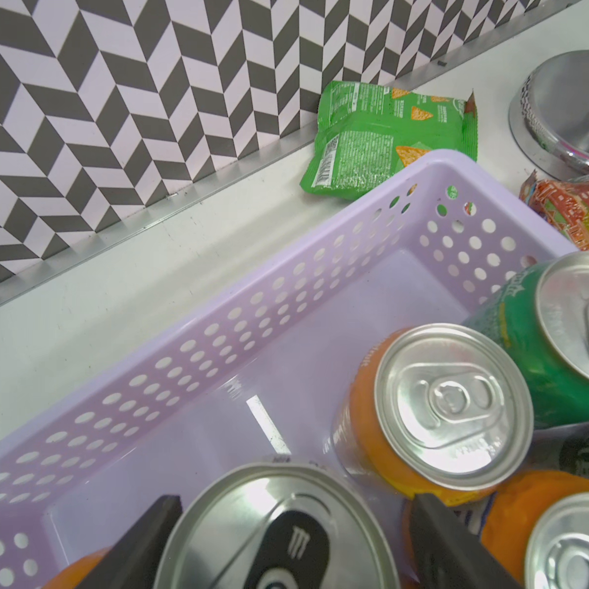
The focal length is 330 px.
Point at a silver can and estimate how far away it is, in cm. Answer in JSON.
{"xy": [277, 526], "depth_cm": 7.9}
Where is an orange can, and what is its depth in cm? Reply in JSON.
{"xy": [434, 426], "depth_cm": 11.7}
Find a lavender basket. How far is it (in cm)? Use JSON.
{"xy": [231, 391], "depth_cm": 23.7}
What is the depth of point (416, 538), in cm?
8.8
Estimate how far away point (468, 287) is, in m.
0.245
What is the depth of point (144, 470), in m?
0.220
